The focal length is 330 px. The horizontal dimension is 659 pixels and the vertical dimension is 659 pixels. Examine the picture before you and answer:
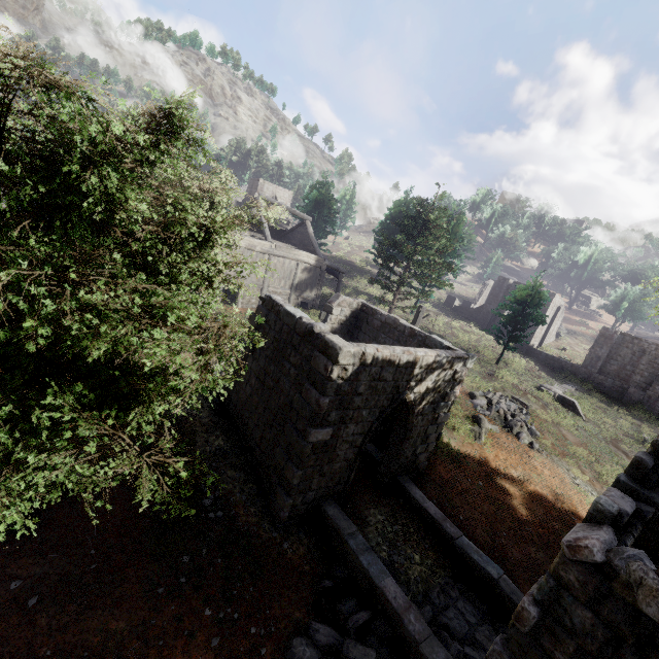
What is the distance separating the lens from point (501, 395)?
857 inches

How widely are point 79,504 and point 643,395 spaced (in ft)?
129

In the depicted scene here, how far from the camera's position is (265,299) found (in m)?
10.2

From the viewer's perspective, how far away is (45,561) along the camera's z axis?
242 inches

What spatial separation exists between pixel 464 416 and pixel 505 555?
24.4ft

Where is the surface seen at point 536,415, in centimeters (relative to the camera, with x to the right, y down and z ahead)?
(1347, 558, 2139)

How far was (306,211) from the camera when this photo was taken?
35.5 metres

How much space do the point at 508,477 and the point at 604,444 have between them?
501 inches

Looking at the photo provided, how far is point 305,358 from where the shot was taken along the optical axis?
8281 millimetres

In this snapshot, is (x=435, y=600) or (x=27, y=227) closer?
(x=27, y=227)

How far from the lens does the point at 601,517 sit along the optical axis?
4.12 meters

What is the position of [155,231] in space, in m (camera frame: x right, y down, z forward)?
(-2.89, -1.64, 5.48)

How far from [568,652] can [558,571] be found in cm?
82

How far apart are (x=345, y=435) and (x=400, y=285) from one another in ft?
58.5

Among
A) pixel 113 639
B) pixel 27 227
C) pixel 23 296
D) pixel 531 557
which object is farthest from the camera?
pixel 531 557

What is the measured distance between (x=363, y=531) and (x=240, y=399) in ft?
18.0

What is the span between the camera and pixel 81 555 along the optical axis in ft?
21.3

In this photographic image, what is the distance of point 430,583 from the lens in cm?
851

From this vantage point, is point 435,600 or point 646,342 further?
point 646,342

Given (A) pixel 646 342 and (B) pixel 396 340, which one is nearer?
(B) pixel 396 340

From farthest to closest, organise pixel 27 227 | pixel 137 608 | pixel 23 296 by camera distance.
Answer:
1. pixel 137 608
2. pixel 27 227
3. pixel 23 296

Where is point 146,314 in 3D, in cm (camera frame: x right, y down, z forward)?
(-195, -16, 352)

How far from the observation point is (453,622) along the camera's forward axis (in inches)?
305
